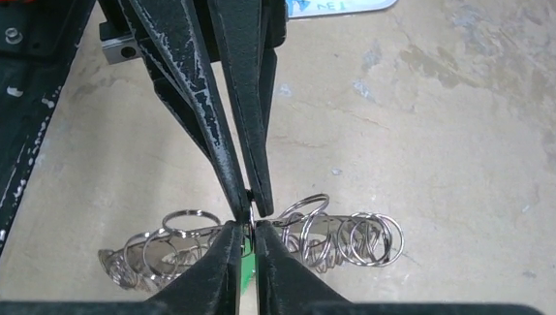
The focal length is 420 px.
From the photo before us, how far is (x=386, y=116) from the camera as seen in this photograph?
1.187ft

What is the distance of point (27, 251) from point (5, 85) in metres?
0.141

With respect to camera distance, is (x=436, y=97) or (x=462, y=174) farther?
(x=436, y=97)

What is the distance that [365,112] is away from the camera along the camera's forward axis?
1.183 feet

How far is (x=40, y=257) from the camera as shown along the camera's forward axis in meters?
0.266

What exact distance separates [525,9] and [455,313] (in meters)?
0.509

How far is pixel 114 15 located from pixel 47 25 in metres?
0.229

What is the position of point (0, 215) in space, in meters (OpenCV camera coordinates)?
(-0.190, 0.039, 0.274)

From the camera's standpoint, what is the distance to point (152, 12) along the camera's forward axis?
4.80 inches

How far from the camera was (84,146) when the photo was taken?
12.25 inches

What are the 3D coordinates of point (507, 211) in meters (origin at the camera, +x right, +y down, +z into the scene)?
(0.176, 0.042, 0.330)

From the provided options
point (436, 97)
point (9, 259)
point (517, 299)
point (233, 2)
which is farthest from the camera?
point (436, 97)

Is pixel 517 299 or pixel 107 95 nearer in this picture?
pixel 517 299

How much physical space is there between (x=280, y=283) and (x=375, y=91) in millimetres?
309

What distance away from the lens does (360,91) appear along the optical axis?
371 millimetres

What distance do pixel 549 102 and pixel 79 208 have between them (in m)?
0.406

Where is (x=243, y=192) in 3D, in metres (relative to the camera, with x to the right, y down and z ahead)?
(-0.011, 0.011, 0.135)

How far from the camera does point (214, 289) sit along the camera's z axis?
0.272 feet

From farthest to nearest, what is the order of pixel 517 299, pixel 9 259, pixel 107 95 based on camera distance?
pixel 107 95 > pixel 517 299 > pixel 9 259

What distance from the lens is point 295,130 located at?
343mm

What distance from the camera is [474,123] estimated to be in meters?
0.369

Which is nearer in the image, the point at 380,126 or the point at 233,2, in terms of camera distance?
the point at 233,2

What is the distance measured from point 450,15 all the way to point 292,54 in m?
0.174
